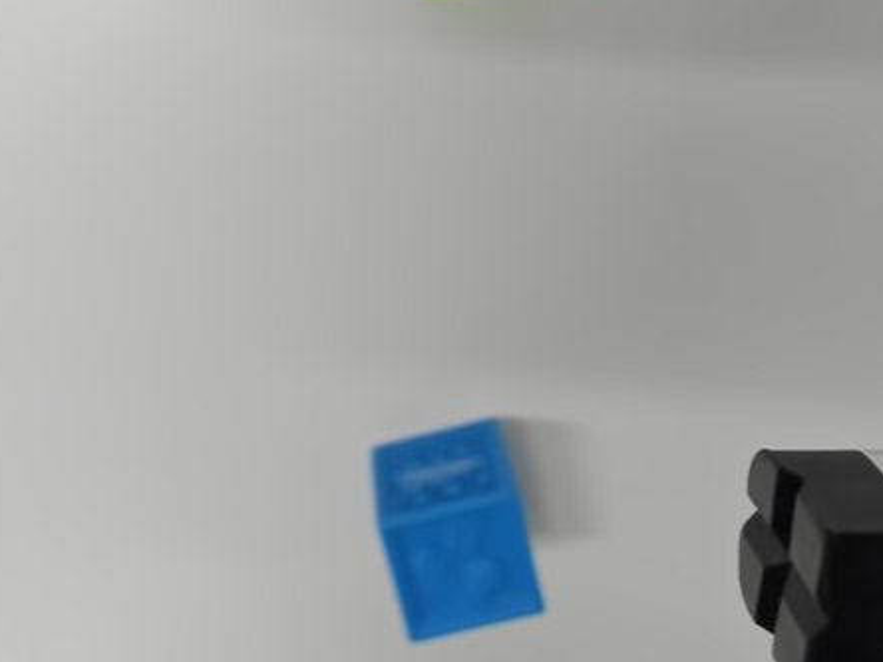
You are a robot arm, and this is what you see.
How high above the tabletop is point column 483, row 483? 4.5 centimeters
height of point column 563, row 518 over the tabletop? 0.0 centimeters
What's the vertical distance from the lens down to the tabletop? 36.6 centimeters
